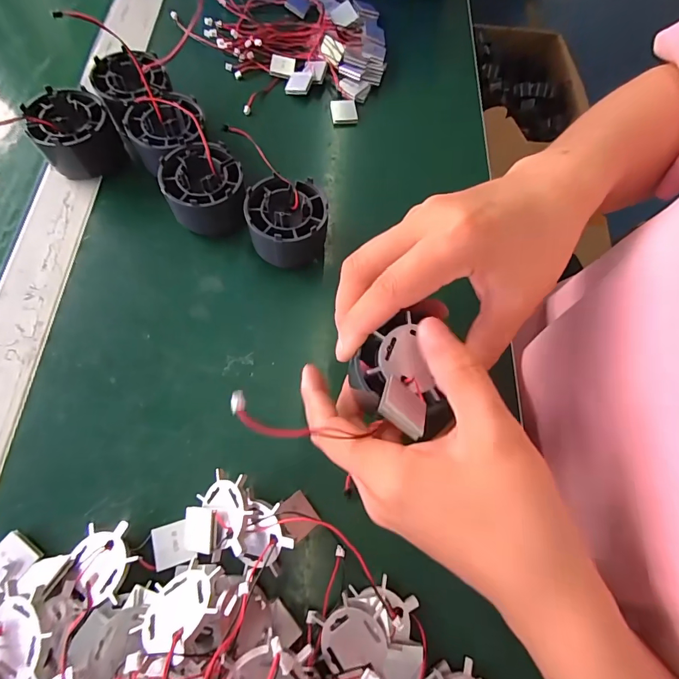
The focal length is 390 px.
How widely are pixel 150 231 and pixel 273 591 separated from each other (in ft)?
0.793

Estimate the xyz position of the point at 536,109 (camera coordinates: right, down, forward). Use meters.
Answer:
(0.494, -0.576, 0.977)

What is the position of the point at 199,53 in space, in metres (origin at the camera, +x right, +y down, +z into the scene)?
(-0.120, -0.245, 0.334)

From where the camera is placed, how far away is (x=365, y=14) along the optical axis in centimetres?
36.3

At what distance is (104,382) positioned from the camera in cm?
23.5

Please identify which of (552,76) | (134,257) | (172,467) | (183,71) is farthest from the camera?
(552,76)

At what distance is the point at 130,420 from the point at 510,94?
3.779ft

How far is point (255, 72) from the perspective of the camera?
1.107ft

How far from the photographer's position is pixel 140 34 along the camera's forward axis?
34.8 centimetres

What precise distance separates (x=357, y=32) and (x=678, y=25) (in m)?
0.240

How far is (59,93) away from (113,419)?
0.221 meters

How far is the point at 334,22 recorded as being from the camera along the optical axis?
1.153ft

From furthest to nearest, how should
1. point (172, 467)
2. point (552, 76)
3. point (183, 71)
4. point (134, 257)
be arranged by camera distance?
point (552, 76) > point (183, 71) > point (134, 257) > point (172, 467)

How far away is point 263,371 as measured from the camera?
0.806ft

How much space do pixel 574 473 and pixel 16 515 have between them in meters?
0.291

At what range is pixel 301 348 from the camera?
0.254m

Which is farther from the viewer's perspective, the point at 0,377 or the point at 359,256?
the point at 0,377

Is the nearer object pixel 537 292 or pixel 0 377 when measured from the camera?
pixel 537 292

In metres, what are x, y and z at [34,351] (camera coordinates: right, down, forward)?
(-0.187, 0.007, 0.238)

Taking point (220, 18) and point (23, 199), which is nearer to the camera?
point (23, 199)

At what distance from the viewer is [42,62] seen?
748 mm

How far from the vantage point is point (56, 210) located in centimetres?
27.5

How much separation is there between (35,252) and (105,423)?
13.2 centimetres
